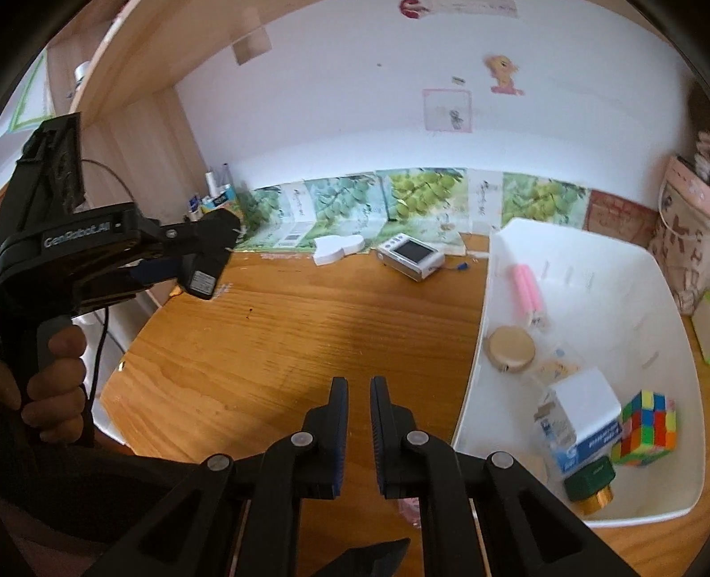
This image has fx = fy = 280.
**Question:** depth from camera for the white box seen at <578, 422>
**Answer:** 13.4 centimeters.

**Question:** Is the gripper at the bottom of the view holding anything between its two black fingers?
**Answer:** No, there is nothing held between the two black fingers.

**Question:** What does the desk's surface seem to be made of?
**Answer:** It seems to be made of wood, with a visible grain.

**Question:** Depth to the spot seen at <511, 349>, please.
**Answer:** 24.8 centimeters.

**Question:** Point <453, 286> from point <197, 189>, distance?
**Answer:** 60.0 centimeters.

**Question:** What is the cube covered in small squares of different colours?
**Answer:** It is a Rubik's-style puzzle cube.

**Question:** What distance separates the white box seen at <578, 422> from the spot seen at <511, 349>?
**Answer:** 11.9 centimeters.

